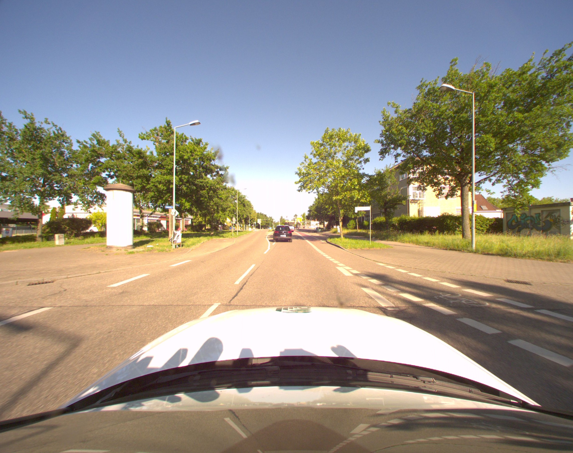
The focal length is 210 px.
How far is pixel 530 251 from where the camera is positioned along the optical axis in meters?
9.21

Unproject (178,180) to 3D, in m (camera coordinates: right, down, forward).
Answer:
(-8.89, -3.50, 16.96)

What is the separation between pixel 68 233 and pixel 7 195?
19.7ft

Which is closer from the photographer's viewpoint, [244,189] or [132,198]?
[132,198]

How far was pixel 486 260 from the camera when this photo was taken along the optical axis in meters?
8.89

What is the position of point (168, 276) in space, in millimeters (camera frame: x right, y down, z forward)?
(-3975, 1638, 7002)

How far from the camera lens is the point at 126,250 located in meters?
13.2

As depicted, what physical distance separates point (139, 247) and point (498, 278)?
62.4ft

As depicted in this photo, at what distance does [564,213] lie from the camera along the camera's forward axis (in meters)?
15.8

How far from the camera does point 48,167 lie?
54.1ft

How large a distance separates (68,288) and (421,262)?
467 inches

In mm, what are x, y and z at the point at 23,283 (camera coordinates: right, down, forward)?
(-8040, 1725, 6457)

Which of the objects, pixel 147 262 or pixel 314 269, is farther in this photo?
pixel 147 262

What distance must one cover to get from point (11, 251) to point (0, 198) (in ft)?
19.2

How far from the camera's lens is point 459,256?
10.00 m

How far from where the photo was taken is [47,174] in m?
15.7

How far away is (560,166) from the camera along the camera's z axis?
13.6 m

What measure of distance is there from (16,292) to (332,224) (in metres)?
65.9

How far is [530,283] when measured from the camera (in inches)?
234

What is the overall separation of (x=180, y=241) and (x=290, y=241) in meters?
9.52

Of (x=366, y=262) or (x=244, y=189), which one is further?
(x=244, y=189)

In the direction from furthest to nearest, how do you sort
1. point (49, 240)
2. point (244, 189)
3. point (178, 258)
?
point (244, 189) → point (49, 240) → point (178, 258)

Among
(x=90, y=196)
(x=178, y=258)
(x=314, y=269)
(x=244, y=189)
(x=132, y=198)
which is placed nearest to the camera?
(x=314, y=269)
